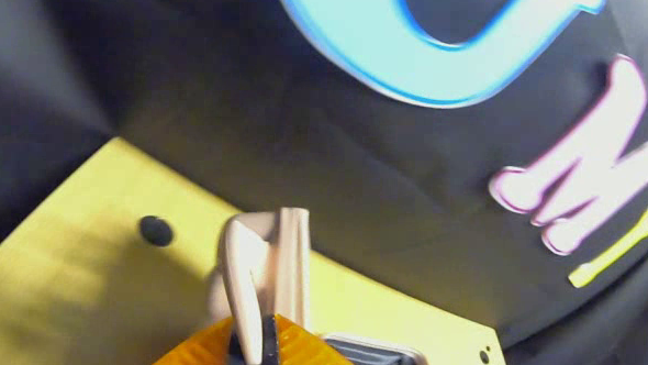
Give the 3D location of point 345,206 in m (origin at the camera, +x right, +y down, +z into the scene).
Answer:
(0.032, 0.040, 0.518)

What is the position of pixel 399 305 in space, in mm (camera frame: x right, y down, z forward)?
(165, 287, 684)

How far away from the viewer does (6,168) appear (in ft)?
1.214

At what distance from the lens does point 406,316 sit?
67.5 cm

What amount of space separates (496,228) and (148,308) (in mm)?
539

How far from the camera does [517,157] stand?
17.37 inches

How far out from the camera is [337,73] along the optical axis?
0.358 m

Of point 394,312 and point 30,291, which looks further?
point 394,312

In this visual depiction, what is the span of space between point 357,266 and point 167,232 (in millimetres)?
354

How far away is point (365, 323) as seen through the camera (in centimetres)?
57.6

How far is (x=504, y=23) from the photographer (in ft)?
1.006

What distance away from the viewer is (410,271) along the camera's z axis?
64.5cm

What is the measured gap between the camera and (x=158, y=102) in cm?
39.9

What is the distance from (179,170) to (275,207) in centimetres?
16.1

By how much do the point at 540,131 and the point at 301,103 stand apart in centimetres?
32.7

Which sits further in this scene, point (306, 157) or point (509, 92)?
point (306, 157)

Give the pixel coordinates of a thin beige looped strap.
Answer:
(261,267)

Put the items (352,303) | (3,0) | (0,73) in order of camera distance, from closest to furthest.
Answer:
(3,0) → (0,73) → (352,303)
